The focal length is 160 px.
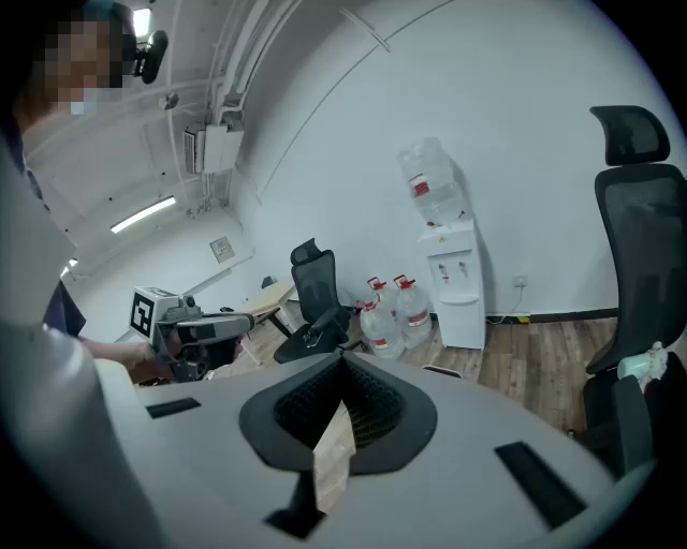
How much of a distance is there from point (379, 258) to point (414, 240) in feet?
1.26

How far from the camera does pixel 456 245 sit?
0.71m

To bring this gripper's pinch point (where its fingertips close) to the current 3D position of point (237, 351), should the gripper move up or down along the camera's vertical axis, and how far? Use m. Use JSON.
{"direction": "down", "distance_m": 0.070}

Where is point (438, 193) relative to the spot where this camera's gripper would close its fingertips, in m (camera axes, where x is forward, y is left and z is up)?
(0.575, -0.466, 0.442)

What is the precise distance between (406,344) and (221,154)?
3.20 metres

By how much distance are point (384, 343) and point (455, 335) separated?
1.640ft

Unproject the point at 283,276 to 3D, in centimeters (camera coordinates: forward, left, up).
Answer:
(302.3, 117.3, -6.3)

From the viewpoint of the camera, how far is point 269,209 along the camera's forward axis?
7.431 feet

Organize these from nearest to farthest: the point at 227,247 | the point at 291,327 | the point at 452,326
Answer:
the point at 452,326 < the point at 291,327 < the point at 227,247

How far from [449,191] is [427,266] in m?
0.42

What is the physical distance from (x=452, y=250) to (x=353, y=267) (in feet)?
3.55

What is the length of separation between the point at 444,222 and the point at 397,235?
46.4cm

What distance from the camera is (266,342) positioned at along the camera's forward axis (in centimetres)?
236.1

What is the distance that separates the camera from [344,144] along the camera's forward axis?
109.1cm

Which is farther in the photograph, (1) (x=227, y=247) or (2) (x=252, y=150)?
(1) (x=227, y=247)

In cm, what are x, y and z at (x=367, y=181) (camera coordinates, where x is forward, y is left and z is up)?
(114.8, -17.8, 70.5)

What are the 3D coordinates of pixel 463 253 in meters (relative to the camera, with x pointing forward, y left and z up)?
(0.707, -0.597, 0.097)

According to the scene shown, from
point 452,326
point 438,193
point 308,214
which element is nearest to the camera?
point 438,193

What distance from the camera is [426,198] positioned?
2.397 ft

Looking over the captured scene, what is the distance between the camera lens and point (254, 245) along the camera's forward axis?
3391mm

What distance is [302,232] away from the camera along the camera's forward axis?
6.565 feet

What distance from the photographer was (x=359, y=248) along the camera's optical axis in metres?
1.53

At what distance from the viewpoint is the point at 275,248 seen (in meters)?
2.74

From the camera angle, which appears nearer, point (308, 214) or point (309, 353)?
point (309, 353)

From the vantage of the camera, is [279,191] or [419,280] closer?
[419,280]

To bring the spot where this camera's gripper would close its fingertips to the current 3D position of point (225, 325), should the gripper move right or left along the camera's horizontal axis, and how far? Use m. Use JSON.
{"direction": "left", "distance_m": 0.149}

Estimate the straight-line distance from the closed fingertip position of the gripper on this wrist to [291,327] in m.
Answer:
1.46
